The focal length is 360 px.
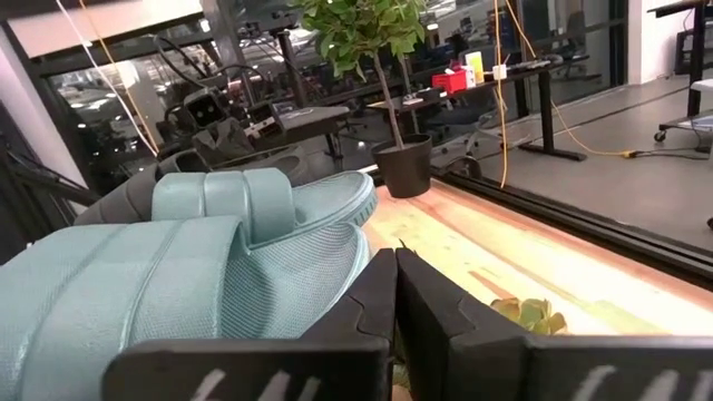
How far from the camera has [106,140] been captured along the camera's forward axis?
350.1cm

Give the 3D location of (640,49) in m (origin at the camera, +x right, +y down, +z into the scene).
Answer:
(3.714, -2.047, 4.795)

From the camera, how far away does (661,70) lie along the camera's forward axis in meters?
4.998

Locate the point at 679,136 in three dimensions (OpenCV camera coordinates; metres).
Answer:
(2.675, -0.555, 3.027)

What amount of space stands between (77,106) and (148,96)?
608 mm

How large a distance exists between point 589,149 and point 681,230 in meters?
1.504

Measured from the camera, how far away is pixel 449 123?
3851 millimetres

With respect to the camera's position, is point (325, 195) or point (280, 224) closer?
point (280, 224)

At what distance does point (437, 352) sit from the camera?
2.57 inches

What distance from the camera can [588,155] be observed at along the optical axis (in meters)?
3.109

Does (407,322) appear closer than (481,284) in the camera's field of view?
Yes

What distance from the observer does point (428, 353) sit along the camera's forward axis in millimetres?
71

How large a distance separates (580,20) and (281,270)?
587.1 centimetres

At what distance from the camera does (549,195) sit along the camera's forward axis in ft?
8.542

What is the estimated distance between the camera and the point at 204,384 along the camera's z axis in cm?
3.5

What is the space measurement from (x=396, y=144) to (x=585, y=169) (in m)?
2.716

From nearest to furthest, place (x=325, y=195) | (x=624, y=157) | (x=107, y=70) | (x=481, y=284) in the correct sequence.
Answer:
(x=325, y=195), (x=481, y=284), (x=624, y=157), (x=107, y=70)

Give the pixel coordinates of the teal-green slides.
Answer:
[223, 255]
